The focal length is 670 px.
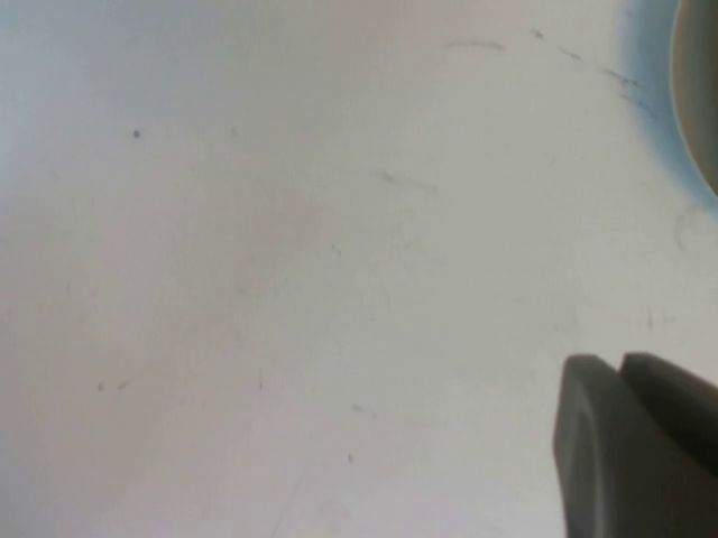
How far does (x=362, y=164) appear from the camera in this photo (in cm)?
29.9

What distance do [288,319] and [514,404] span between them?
0.352ft

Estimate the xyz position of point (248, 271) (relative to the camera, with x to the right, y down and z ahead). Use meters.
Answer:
(-0.046, -0.002, 0.308)

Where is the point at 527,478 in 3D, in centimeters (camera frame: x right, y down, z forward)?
(7.9, 8.9, 30.1)

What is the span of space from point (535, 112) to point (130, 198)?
7.29 inches

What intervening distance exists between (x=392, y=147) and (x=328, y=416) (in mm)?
125

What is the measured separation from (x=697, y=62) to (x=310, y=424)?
226 mm

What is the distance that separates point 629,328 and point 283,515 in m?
0.176

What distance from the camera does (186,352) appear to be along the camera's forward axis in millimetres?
313

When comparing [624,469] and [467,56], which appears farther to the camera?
[467,56]

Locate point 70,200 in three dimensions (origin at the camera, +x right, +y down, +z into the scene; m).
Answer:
(-0.129, -0.036, 0.315)

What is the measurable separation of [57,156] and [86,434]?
0.131 meters

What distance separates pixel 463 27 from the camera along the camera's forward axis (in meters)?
0.293

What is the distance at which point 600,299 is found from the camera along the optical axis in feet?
0.964

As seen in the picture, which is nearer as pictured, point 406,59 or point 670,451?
point 670,451

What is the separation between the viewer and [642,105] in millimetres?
289

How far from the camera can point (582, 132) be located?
291mm

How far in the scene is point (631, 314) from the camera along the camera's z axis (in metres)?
0.293

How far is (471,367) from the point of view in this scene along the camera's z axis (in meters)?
0.300

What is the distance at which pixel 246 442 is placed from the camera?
31.2cm

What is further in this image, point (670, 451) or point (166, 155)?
point (166, 155)
